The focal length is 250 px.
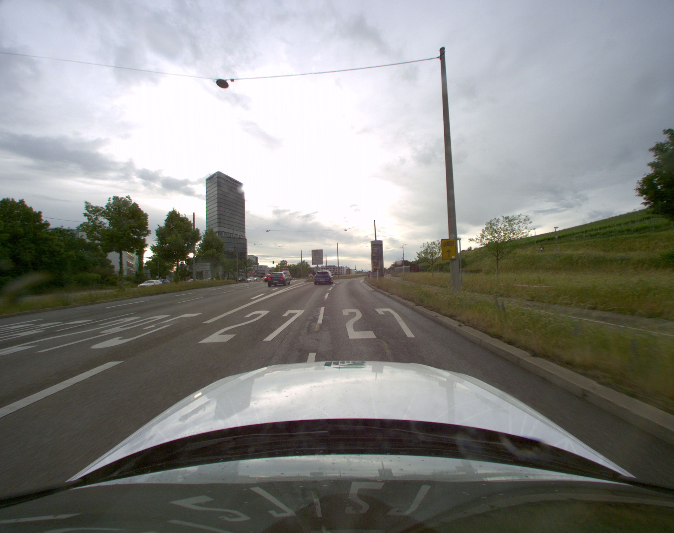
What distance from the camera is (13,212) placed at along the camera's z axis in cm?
3610

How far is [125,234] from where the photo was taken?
67.2 ft

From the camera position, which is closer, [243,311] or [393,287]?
[243,311]

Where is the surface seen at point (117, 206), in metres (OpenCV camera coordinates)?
(-18.55, -4.78, 20.89)

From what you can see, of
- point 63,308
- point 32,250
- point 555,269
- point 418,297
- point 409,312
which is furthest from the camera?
point 32,250

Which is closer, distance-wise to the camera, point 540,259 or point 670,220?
point 670,220

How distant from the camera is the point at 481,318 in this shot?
6279mm

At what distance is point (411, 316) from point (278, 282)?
1802cm

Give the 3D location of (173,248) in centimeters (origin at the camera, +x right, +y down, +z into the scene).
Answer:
(-1974, -191, 2964)

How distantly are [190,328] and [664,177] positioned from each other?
16.6m

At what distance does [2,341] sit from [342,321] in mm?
8828

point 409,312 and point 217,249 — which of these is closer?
point 409,312

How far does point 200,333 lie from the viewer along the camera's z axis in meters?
6.19

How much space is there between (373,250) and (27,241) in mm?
48836

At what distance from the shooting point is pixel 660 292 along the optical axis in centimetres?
846

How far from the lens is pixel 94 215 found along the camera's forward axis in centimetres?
2026

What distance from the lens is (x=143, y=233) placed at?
74.0ft

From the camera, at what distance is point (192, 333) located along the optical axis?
6286 millimetres

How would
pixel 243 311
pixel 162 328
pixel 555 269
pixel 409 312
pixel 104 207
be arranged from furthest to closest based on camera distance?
pixel 555 269 > pixel 104 207 > pixel 243 311 > pixel 409 312 > pixel 162 328

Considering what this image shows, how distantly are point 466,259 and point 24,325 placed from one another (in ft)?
183

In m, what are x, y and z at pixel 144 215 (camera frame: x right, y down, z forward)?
(-18.32, -4.51, 23.37)

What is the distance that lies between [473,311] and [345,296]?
8.27 meters

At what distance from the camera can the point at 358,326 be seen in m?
6.77
